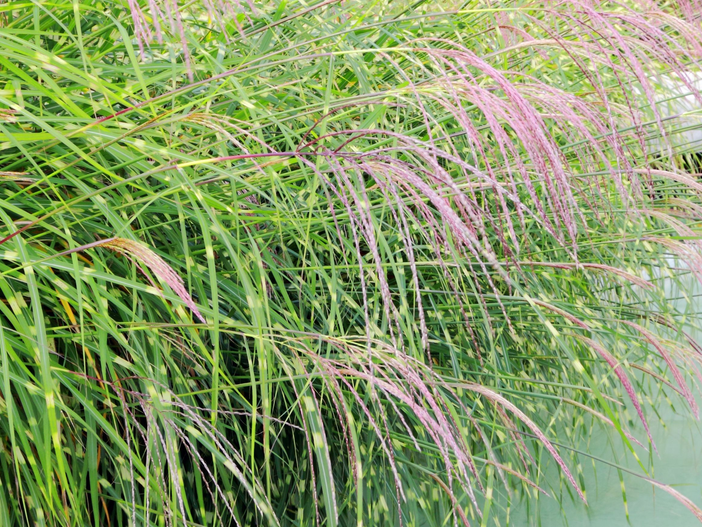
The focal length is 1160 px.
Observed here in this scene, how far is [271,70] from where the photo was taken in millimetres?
1625

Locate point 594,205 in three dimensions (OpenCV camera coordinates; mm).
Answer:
(386, -92, 1834)

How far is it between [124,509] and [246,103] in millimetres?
523

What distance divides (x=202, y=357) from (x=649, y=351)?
0.77 metres

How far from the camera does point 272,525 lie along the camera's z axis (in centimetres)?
151

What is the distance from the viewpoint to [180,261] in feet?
4.88

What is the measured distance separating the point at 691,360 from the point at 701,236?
0.25 m

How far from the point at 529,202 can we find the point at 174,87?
1.94ft

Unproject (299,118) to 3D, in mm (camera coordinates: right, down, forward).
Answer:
(-72, -203, 1619)

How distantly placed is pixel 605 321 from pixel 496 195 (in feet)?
0.83

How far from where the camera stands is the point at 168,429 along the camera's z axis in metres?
1.31

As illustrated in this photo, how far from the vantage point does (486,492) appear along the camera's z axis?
1.52 meters

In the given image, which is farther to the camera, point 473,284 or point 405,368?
point 473,284

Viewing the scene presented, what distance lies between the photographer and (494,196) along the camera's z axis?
181cm

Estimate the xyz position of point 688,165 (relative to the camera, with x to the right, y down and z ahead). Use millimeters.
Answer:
(853, -247, 2918)

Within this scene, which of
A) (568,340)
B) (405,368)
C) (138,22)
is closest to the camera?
(138,22)

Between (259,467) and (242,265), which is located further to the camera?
(259,467)

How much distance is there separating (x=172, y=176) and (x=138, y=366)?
231 mm

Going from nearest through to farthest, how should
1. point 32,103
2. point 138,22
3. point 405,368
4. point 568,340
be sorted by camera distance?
1. point 138,22
2. point 405,368
3. point 32,103
4. point 568,340

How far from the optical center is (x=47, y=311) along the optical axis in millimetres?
1478

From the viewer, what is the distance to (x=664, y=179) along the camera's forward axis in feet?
6.68

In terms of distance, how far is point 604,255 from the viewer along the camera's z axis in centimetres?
188

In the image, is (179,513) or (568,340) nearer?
(179,513)
